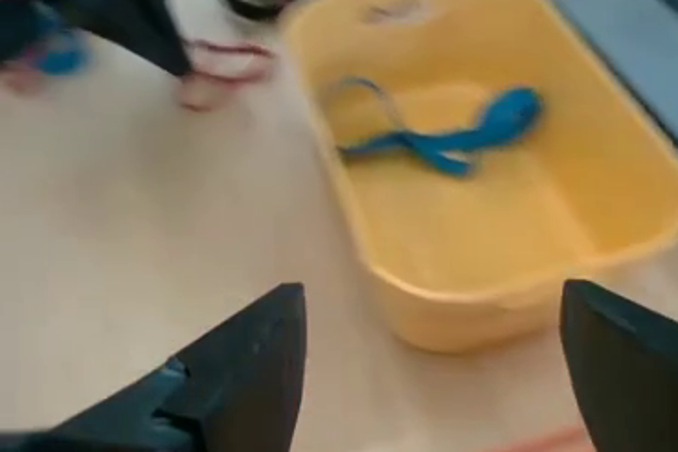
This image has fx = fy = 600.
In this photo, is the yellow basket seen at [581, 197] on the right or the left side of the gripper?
Right
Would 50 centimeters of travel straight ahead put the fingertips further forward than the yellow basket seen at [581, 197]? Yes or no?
Yes
